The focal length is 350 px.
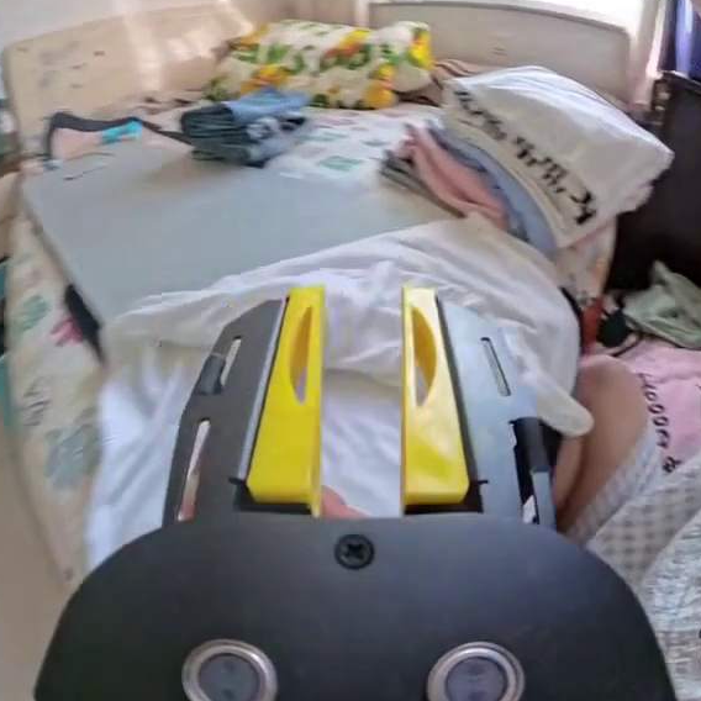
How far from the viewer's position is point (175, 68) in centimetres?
144.7

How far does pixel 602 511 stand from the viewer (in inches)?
16.67

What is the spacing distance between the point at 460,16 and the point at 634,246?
4.749ft

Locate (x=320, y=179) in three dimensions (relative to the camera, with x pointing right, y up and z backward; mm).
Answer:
(-64, 340, -637)

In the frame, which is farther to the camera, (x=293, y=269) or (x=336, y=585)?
(x=293, y=269)

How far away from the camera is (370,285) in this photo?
40.0cm

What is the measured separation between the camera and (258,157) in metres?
0.694

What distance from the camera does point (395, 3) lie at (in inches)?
49.84

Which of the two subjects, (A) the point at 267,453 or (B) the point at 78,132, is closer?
(A) the point at 267,453

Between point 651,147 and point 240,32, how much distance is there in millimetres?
2427

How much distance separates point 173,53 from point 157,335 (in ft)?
7.077

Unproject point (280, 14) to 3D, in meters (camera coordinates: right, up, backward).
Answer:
(-0.526, 2.274, -1.615)

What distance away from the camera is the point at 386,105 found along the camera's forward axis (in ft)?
3.841

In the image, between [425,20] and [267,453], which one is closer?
[267,453]

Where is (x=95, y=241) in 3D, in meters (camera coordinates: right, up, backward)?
(-0.450, 0.168, -0.491)

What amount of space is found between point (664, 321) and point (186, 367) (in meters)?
1.123

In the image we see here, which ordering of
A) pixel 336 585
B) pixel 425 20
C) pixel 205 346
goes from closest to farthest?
1. pixel 336 585
2. pixel 205 346
3. pixel 425 20

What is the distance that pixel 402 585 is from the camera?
0.159 ft

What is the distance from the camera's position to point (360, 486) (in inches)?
9.80

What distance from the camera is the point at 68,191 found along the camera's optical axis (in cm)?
68.0

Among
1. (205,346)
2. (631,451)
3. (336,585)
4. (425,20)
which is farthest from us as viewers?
(425,20)

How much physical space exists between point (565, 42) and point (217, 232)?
69.07 inches

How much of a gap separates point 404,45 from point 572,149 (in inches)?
47.03
